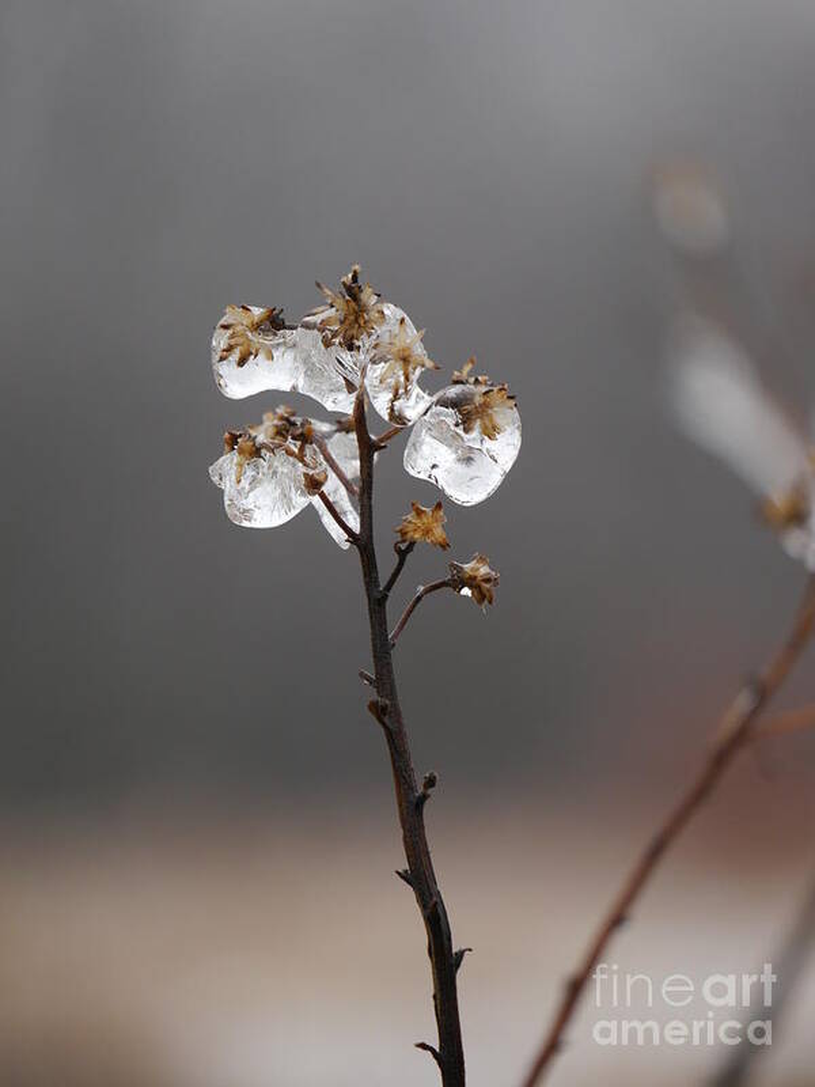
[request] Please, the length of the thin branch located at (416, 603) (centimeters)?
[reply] 1.1 centimeters
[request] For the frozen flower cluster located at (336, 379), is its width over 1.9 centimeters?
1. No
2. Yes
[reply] 2
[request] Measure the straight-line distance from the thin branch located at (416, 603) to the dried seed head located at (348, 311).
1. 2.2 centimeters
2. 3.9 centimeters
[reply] 2
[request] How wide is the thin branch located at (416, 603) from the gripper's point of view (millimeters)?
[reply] 1 millimeter
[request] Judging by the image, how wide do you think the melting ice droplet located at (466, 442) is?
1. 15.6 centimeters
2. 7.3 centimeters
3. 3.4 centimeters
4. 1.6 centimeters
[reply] 4
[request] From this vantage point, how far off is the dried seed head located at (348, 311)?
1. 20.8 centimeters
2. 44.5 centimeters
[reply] 1
